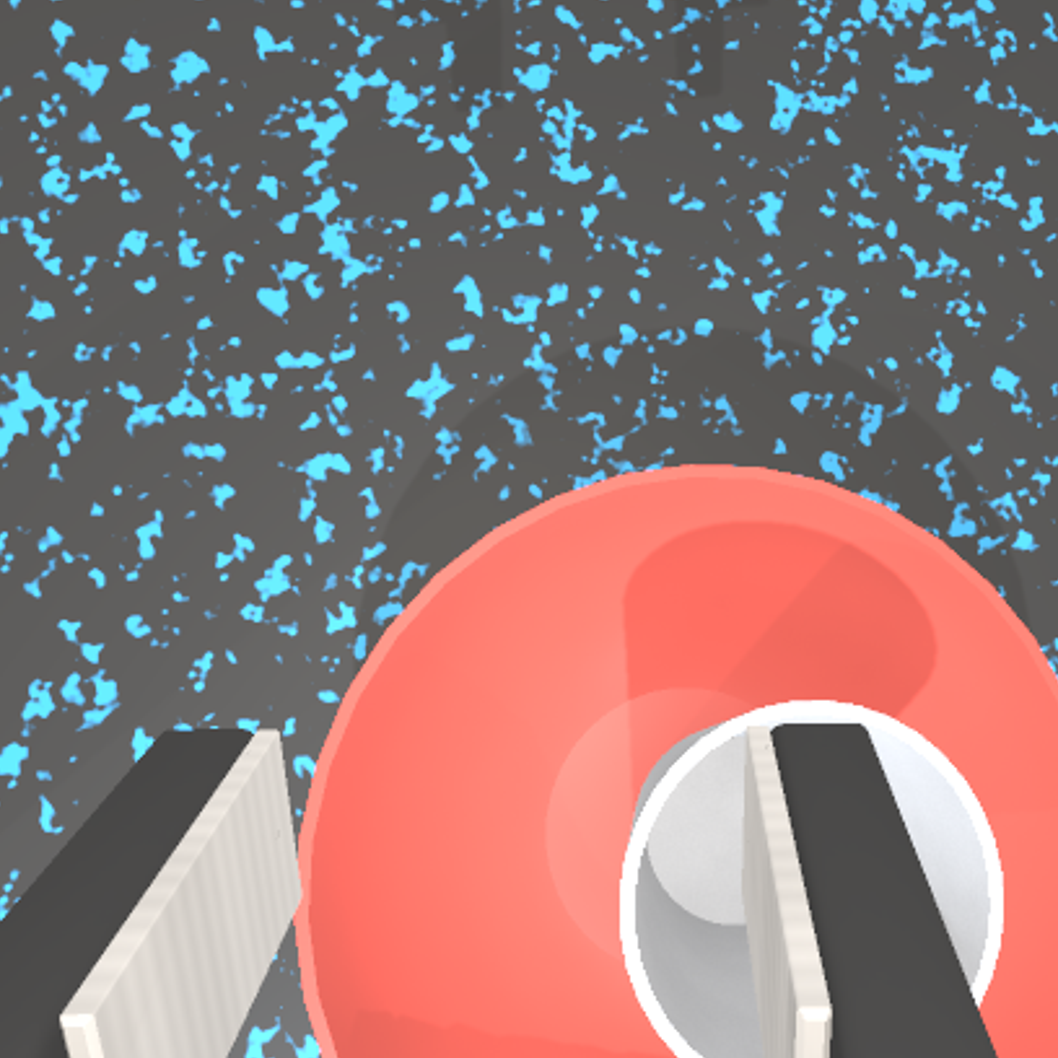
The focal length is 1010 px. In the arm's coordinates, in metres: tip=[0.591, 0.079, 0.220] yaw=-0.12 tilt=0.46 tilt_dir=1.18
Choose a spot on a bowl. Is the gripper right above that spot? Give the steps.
Bowl: pixel (561, 742)
Where the gripper would land: (515, 695)
Error right in the picture ~ 0.013 m
Error up in the picture ~ -0.014 m
Picture right, in the arm's axes = (cos(yaw), sin(yaw)) = (cos(-0.12), sin(-0.12)) = (0.993, -0.120)
Picture up, in the arm's axes = (-sin(yaw), cos(yaw)) = (0.120, 0.993)
Move = error right * picture right + error up * picture up = 0.013 * (0.993, -0.120) + (-0.014) * (0.120, 0.993) = (0.011, -0.015) m
Goal = tip + move = (0.591, 0.079) + (0.011, -0.015) = (0.602, 0.064) m
Distance to move = sqrt(0.011**2 + (-0.015)**2) = 0.019 m
Lined up (within 0.02 m)? 0.019 < 0.02, so yes
